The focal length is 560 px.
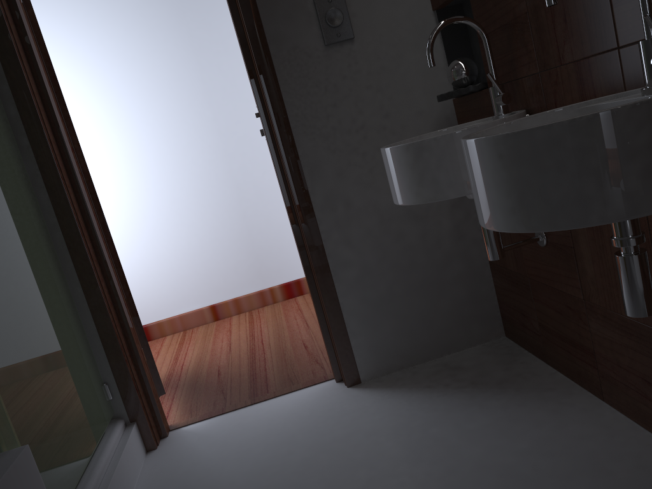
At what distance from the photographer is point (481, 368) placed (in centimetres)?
204

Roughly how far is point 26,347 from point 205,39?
95.5 inches

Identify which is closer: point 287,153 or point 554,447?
point 554,447

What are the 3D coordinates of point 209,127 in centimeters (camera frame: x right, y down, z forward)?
(-72, -73, 350)

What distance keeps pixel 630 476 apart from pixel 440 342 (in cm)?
95

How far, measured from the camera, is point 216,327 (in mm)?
3511

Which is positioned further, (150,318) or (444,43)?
(150,318)

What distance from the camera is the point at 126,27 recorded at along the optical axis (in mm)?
3355

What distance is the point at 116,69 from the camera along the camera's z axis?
338cm

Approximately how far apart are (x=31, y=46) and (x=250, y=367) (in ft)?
5.26

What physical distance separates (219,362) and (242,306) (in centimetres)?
83

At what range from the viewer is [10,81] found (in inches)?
73.5

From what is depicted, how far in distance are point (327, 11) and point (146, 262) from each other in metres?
2.17

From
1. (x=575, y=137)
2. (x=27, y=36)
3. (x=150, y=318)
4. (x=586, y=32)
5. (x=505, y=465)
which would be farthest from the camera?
(x=150, y=318)

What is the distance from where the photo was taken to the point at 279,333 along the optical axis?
306 centimetres

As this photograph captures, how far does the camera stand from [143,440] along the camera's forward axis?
6.90 feet

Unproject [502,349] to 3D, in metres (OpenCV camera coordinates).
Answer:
(0.67, 0.40, 2.15)

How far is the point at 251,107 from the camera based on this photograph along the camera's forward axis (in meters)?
3.52

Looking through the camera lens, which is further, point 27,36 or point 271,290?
point 271,290

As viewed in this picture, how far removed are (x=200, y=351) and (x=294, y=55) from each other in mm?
1798

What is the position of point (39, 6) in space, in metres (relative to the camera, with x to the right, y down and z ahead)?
(-1.66, -1.38, 3.27)

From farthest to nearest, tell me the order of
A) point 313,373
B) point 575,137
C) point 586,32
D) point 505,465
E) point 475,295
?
1. point 313,373
2. point 475,295
3. point 505,465
4. point 586,32
5. point 575,137

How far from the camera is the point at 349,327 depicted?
215 centimetres
